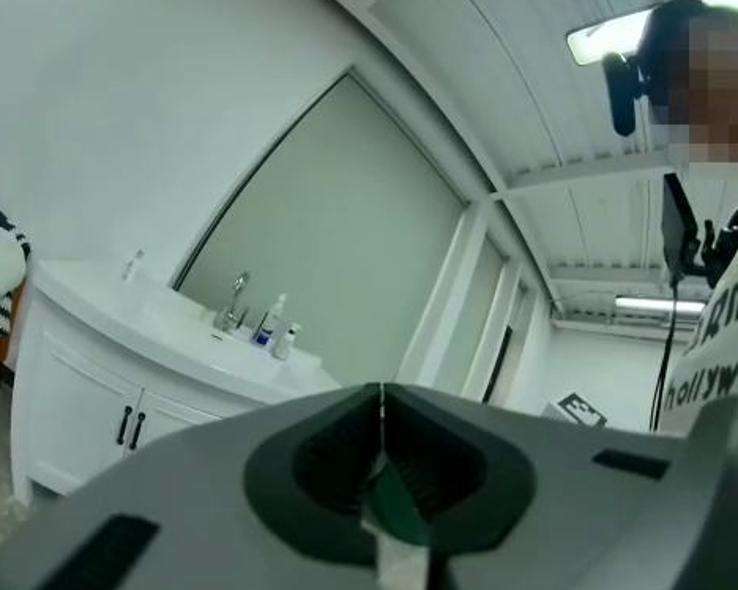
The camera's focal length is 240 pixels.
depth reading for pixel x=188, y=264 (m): 0.97
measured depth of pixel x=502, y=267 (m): 2.53
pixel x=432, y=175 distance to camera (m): 1.78
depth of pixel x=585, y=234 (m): 1.92
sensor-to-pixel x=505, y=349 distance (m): 2.77
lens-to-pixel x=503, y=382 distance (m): 2.63
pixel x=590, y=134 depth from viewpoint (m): 1.10
